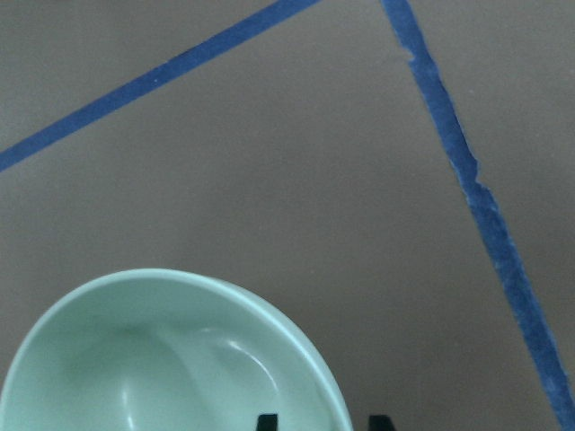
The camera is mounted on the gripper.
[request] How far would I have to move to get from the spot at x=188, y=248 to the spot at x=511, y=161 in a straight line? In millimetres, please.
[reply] 143 millimetres
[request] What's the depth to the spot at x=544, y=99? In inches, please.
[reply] 6.2 inches
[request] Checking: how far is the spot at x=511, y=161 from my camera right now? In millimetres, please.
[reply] 160 millimetres
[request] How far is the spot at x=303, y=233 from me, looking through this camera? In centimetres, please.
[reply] 18.2 centimetres
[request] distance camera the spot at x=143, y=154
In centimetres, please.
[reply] 20.4 centimetres
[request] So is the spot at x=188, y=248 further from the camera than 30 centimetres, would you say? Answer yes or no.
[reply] No
